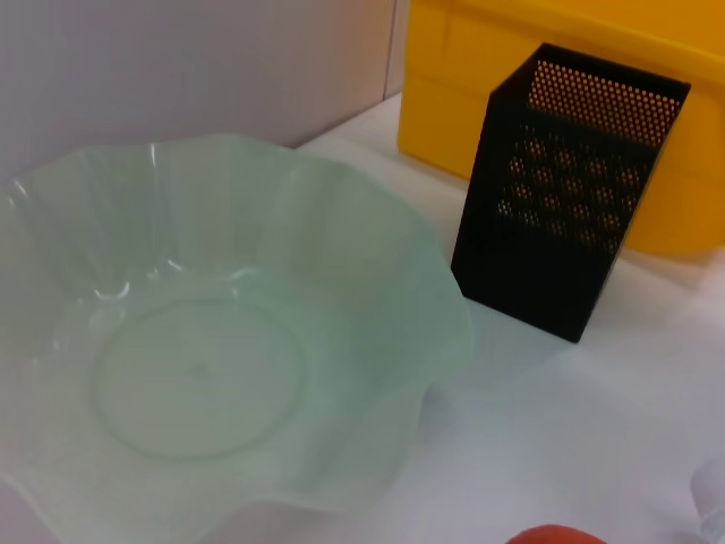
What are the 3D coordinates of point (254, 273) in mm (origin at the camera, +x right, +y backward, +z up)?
(-51, -351, 1)

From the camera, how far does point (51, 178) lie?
0.981 feet

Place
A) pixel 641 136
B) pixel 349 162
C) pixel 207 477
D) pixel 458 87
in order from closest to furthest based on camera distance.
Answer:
pixel 207 477, pixel 641 136, pixel 458 87, pixel 349 162

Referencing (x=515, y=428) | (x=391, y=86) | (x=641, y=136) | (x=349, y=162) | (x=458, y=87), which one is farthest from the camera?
(x=391, y=86)

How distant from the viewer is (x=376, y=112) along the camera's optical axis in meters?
0.494

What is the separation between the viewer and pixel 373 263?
321mm

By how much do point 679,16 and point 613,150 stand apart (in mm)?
217

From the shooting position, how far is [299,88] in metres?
0.429

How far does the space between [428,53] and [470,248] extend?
12.9 cm

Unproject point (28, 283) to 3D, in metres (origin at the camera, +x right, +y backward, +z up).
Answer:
(-0.138, -0.295, -0.004)

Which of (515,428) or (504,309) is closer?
(515,428)

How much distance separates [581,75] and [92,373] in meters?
0.263

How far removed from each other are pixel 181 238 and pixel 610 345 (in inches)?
8.53

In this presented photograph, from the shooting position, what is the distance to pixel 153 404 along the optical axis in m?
0.288

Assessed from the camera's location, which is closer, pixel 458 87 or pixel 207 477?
pixel 207 477

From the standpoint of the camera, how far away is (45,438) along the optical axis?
27.1 cm

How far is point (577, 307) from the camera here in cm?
32.4

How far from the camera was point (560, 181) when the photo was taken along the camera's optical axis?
0.293 metres

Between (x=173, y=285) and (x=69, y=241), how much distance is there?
0.052 m

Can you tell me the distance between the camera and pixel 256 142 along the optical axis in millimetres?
343

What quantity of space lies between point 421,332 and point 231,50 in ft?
0.630

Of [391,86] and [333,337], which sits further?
[391,86]

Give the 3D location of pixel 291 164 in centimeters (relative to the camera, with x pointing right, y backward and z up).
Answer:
(-3.1, -34.1, 5.5)
